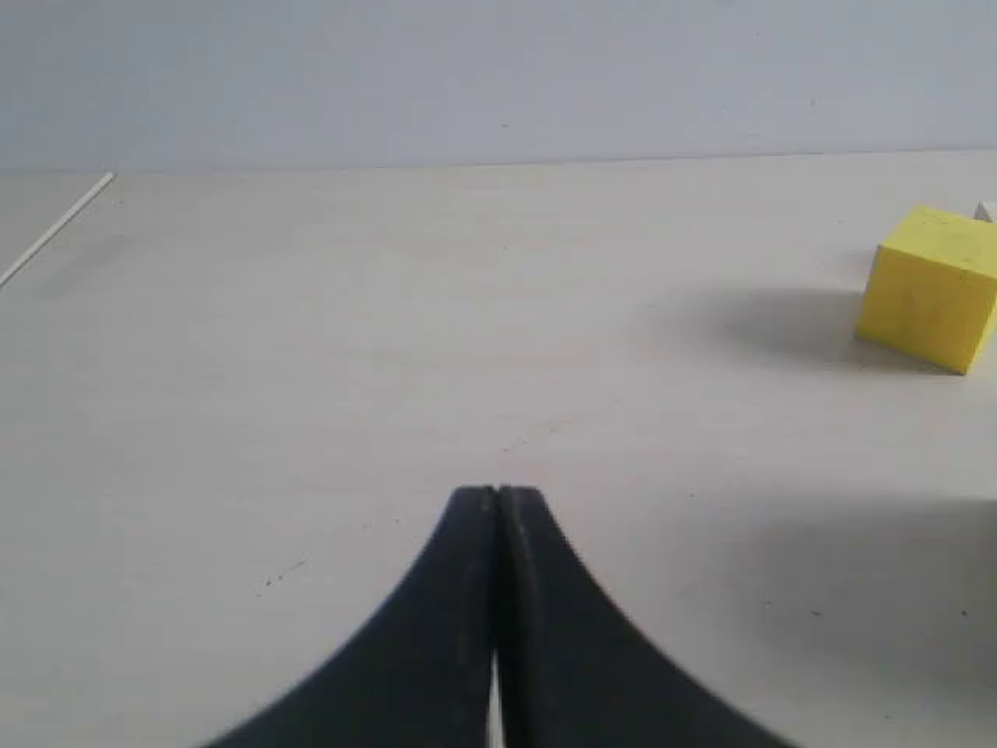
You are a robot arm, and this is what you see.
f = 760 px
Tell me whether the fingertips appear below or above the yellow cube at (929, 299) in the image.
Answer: below
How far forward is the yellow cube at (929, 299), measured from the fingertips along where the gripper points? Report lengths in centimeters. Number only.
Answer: 28.2
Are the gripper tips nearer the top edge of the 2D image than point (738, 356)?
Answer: no
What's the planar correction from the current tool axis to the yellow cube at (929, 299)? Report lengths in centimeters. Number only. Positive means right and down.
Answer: [+22.3, +5.0]
